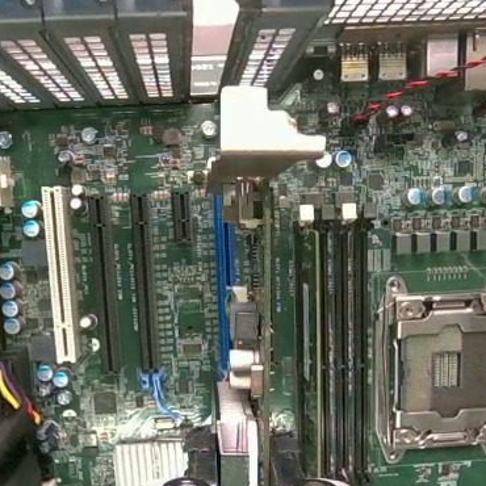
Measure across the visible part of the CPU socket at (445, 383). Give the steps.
Real size: about 8.3 cm
Edge pixels: (443, 295), (448, 446)
Size in pixels = sqrt((448 - 443)^2 + (446 - 295)^2) = 151 px
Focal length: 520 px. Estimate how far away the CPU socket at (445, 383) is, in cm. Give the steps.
Distance from the camera = focal length * real size / size in pixels = 520 * 8.3 / 151 = 28.6 cm
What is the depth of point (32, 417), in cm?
22.1
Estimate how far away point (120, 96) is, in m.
0.234
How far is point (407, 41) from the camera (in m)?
0.233
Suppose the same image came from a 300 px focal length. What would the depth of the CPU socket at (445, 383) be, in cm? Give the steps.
Distance from the camera = focal length * real size / size in pixels = 300 * 8.3 / 151 = 16.5 cm
